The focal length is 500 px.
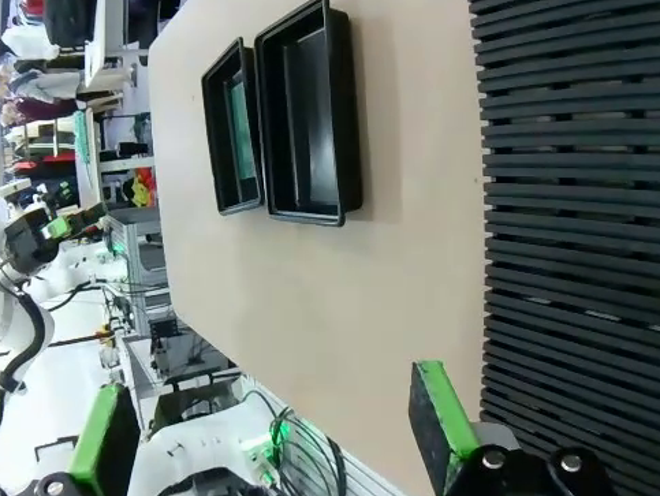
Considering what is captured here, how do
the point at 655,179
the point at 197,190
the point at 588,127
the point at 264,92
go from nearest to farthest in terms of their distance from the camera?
the point at 655,179 → the point at 588,127 → the point at 264,92 → the point at 197,190

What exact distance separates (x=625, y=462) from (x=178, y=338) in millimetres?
3046

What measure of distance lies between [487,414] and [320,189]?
0.256m

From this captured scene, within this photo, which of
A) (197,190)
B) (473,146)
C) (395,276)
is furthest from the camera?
(197,190)

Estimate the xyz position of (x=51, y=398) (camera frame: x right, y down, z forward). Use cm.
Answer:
(-150.9, 82.2, 231.3)

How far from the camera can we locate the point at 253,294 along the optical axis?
2.105 ft

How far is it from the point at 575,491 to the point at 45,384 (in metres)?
2.827

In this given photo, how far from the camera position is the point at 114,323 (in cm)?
261.8

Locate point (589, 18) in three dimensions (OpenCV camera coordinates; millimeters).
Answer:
(128, -111, 200)

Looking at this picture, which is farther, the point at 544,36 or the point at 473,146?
the point at 473,146

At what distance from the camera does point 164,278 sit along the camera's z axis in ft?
8.394

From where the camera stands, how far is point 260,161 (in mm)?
520

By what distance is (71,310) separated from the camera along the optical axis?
2.536 meters

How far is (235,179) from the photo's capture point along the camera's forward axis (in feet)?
2.053

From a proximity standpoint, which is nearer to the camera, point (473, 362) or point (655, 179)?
point (655, 179)

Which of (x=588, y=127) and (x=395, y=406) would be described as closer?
(x=588, y=127)

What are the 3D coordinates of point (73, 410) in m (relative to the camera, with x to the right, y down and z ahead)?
(-1.393, 0.892, 2.350)

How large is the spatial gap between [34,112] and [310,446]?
16.520 ft

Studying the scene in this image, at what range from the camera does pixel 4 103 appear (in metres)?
4.502

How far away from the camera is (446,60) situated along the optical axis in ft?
1.008

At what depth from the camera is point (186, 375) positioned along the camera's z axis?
2.959 m

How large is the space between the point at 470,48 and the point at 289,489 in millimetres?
936

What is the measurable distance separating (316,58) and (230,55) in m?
0.149
